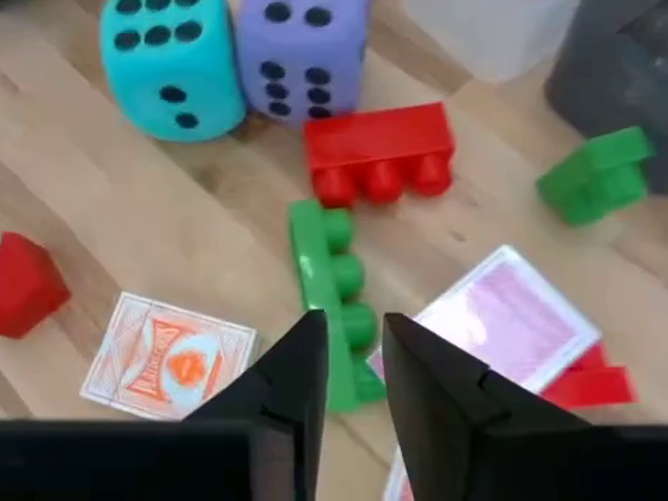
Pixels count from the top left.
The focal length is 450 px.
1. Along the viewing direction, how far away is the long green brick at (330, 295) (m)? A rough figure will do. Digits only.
0.26
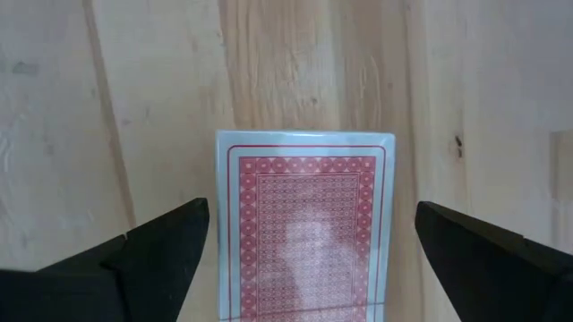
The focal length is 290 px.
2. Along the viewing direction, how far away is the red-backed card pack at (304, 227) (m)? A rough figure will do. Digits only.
0.11
